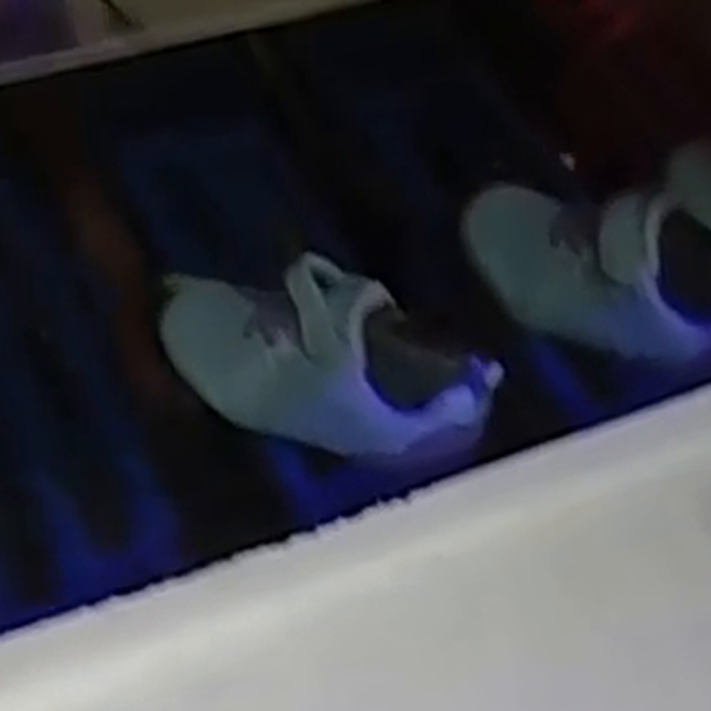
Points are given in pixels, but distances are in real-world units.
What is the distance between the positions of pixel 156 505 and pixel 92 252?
0.671 ft

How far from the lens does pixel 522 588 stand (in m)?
0.495

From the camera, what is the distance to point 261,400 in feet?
1.982

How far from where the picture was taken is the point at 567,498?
52.9 centimetres

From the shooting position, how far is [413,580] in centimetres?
49.6

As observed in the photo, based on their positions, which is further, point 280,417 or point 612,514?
point 280,417

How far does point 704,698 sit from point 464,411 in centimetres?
15.8

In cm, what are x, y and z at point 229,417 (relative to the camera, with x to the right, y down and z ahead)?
(-5.6, 2.8, 61.4)

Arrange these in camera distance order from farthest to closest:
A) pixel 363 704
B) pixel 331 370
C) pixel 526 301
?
pixel 526 301 > pixel 331 370 > pixel 363 704

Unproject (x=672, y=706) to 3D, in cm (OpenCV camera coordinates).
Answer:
(10.8, 12.0, 47.3)

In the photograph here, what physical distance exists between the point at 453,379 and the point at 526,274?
105 mm

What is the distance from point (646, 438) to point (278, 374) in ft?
0.519

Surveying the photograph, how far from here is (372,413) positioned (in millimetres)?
579

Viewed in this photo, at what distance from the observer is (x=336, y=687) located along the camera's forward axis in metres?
0.465

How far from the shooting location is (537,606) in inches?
19.31

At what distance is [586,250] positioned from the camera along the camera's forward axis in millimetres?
650

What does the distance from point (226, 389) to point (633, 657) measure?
0.221m

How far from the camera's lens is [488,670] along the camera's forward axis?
1.550ft

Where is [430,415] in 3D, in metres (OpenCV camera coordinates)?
(0.032, 0.025, 0.579)

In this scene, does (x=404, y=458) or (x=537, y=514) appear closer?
(x=537, y=514)

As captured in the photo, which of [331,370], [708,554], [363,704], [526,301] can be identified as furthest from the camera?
[526,301]

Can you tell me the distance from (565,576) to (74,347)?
28.8 centimetres
